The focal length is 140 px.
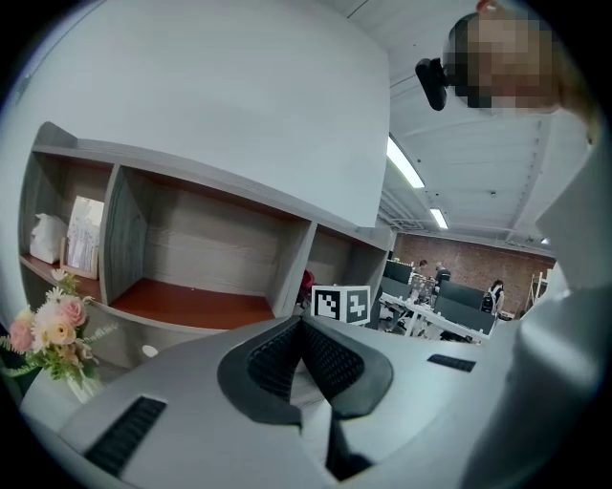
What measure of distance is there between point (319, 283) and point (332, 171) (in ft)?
1.12

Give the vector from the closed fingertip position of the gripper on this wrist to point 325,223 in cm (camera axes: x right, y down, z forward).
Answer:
(2.7, -8.9, 14.1)

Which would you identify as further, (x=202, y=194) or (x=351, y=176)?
(x=351, y=176)

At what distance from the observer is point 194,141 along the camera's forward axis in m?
0.22

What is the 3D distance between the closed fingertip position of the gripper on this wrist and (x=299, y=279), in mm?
138

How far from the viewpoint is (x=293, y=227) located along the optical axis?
298 mm

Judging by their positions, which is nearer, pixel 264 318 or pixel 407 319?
pixel 264 318

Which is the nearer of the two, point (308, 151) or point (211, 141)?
point (211, 141)

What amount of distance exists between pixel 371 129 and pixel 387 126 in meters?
0.17

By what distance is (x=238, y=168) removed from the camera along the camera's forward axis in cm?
27.7

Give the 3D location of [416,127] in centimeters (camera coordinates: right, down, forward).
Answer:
(137.3, -145.3, 123.0)

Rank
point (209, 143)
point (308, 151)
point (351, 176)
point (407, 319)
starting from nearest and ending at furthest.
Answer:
point (209, 143), point (308, 151), point (351, 176), point (407, 319)

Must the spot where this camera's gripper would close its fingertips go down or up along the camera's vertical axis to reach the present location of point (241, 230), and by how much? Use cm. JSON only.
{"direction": "up", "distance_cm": 8.3}

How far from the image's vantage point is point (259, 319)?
0.828 feet

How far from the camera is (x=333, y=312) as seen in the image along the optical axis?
0.21m

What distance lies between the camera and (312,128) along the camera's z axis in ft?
1.12

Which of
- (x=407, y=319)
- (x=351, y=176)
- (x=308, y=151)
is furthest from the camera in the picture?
(x=407, y=319)

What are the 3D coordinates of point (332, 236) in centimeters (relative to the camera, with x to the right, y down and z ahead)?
(7.5, -2.2, 40.6)

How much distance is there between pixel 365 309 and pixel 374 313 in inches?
31.92

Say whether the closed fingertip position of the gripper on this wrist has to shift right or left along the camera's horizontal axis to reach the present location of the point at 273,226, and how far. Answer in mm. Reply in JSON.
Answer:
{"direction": "left", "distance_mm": 87}

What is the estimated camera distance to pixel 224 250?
11.50 inches

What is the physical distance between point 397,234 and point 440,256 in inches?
65.87

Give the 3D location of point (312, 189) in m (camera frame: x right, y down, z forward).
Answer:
(0.017, -0.146, 0.371)

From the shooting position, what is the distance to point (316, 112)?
340 mm

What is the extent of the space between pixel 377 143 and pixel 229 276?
0.70 m

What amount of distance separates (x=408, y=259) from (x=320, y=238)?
5.15 meters

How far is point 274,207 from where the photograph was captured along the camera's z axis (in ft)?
0.69
